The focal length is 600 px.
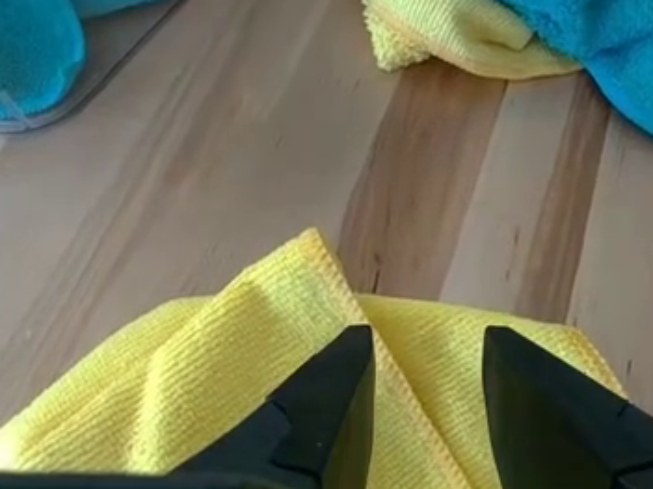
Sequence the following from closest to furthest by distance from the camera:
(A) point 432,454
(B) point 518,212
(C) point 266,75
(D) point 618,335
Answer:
(A) point 432,454 → (D) point 618,335 → (B) point 518,212 → (C) point 266,75

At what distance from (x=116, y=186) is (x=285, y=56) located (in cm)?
8.9

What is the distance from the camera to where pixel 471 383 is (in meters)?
0.170

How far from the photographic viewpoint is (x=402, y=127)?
0.240 m

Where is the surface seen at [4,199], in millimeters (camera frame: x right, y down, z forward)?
(-118, -16, 232)

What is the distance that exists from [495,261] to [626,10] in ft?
0.375

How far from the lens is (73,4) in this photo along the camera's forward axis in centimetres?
24.4

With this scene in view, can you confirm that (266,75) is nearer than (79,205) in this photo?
No

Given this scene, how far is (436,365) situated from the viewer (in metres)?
0.172

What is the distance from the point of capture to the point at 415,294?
0.208 m

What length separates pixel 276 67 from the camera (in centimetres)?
25.7

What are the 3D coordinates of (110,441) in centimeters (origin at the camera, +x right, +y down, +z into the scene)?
(-5.3, 4.9, 15.3)

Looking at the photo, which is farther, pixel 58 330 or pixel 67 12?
pixel 67 12

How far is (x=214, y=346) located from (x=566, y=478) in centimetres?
11.0

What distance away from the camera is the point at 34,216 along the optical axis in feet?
0.750

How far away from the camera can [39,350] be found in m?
0.205

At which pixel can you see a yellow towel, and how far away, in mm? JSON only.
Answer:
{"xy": [209, 376], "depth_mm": 158}
